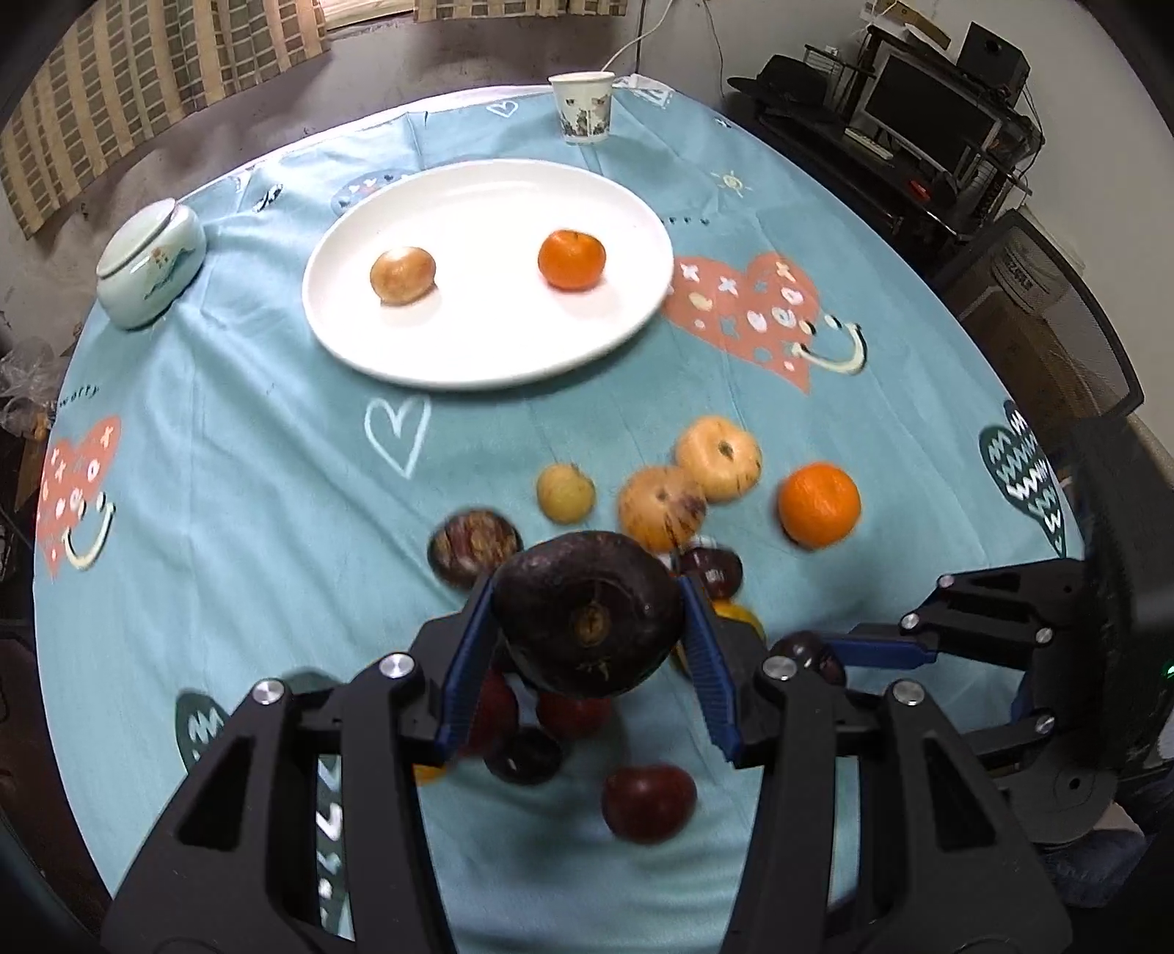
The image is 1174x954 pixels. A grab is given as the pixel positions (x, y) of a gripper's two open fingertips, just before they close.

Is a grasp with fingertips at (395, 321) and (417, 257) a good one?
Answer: Yes

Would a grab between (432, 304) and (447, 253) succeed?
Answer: No

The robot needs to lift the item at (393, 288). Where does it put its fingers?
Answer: [[349, 305], [457, 258]]

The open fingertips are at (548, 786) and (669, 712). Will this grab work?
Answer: No

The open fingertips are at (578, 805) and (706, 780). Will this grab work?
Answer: Yes

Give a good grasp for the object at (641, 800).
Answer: [[586, 834], [703, 757]]

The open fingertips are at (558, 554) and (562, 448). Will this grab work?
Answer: Yes

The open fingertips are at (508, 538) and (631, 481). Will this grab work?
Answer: No

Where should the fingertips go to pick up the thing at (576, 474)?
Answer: [[551, 445], [577, 556]]

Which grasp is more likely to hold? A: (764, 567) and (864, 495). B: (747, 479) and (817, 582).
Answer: A

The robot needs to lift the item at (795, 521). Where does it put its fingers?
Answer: [[778, 462], [841, 563]]

